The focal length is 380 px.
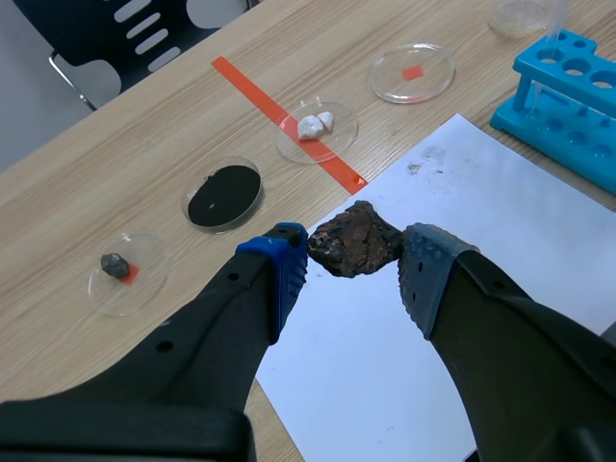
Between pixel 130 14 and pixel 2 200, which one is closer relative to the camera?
pixel 2 200

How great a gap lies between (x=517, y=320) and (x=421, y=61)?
41.6cm

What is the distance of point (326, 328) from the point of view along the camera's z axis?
29.9 cm

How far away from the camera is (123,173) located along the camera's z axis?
0.450 meters

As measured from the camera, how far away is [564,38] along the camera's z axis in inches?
11.75

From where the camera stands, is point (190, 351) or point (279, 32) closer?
point (190, 351)

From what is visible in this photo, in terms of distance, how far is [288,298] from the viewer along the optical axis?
5.32 inches

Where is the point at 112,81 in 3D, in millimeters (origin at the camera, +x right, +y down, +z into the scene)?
(-552, -435, 1036)

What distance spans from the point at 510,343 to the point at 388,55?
0.435 meters

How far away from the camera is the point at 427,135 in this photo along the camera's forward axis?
373 millimetres

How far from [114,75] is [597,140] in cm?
112.6

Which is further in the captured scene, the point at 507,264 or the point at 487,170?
the point at 487,170

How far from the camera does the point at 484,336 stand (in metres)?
0.098

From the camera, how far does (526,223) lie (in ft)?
0.998

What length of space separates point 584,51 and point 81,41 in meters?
1.057

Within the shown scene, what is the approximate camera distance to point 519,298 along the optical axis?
0.093 meters

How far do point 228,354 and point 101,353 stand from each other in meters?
0.305

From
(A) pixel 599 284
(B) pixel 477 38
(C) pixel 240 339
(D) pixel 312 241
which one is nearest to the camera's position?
(C) pixel 240 339

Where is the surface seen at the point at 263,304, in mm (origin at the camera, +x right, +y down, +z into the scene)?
(-15, 20, 116)

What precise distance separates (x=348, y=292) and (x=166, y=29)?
3.487 ft

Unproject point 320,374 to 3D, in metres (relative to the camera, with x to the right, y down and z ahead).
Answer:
(0.006, 0.102, 0.282)

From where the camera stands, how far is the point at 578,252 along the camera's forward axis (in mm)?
283

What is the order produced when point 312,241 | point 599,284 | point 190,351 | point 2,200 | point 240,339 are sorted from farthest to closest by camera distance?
point 2,200 > point 599,284 > point 312,241 > point 240,339 > point 190,351
